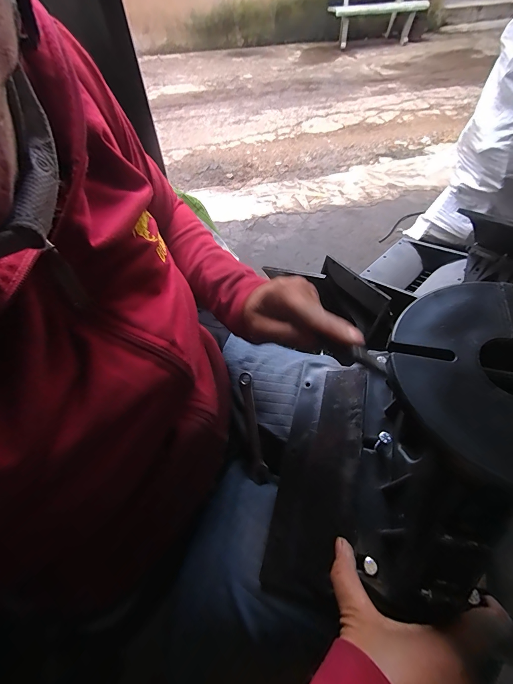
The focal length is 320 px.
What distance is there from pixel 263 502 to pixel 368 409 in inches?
6.16

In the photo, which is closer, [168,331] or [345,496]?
[168,331]

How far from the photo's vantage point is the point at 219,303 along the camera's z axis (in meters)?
0.323

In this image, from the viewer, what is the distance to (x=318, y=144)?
2334 millimetres

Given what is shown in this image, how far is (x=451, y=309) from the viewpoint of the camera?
0.178m

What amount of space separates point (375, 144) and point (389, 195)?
102.2cm

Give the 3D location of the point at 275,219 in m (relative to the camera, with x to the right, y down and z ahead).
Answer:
(0.090, -0.568, 1.463)

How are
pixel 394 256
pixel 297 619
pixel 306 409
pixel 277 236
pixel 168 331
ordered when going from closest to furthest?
pixel 168 331
pixel 297 619
pixel 306 409
pixel 394 256
pixel 277 236

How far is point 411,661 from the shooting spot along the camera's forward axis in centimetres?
17.4

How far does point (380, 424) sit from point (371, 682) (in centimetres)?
17.2

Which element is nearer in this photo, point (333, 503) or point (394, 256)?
point (333, 503)

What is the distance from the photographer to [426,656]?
17.5 centimetres

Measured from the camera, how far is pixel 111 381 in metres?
0.202

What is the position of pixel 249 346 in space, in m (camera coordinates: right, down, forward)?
(-0.011, 0.006, 0.456)

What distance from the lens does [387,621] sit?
0.641ft

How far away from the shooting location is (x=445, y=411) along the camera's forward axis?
0.146m

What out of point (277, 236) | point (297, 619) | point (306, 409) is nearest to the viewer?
point (297, 619)

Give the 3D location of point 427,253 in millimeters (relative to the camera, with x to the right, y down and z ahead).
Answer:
(529, -273, 978)

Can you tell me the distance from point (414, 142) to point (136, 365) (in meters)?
2.710

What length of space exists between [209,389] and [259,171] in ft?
6.747

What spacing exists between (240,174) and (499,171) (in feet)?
4.800

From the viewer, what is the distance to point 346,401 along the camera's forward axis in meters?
0.369

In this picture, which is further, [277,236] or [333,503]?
[277,236]
